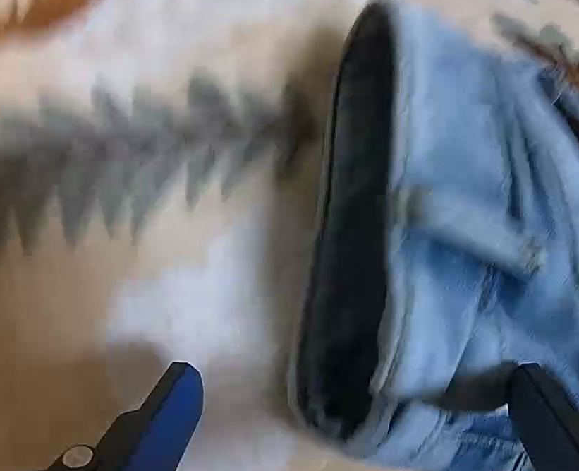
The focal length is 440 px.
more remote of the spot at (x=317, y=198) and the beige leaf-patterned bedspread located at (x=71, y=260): The spot at (x=317, y=198).
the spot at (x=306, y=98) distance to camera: 19.2 cm.
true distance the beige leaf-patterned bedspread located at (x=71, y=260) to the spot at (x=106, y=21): 11.7 cm.
